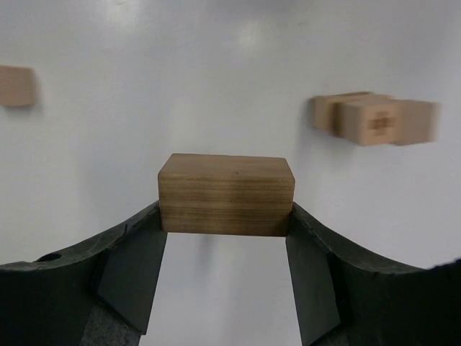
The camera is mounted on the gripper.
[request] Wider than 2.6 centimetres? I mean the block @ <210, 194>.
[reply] yes
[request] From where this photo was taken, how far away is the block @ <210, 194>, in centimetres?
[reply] about 12.5 centimetres
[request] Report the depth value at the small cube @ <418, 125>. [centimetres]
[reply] about 21.0 centimetres
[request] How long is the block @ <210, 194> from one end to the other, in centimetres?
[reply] about 5.9 centimetres
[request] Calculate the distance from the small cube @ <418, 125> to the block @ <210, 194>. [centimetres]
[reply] about 17.6 centimetres
